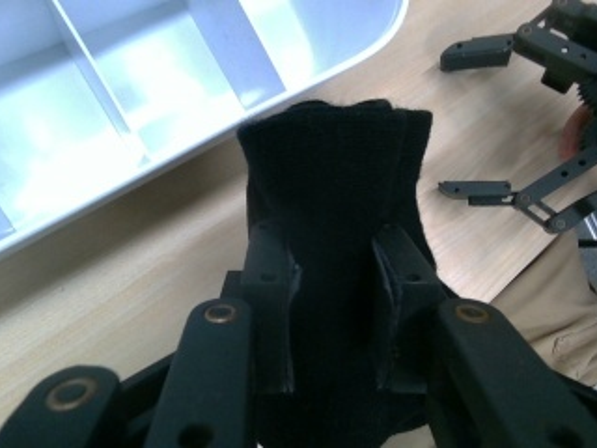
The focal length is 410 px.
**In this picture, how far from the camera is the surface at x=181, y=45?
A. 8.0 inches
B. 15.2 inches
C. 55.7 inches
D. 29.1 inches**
A

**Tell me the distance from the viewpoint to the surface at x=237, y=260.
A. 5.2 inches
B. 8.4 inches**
B

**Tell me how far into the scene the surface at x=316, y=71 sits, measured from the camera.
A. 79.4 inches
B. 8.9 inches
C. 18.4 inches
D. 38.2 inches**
B

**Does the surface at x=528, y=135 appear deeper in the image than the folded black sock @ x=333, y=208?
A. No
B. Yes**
B

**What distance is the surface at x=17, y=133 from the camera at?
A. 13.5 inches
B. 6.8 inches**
B

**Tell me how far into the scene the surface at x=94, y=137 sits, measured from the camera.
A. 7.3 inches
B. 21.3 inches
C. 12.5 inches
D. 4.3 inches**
A

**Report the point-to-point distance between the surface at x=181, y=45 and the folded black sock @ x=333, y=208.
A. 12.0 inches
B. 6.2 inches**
B

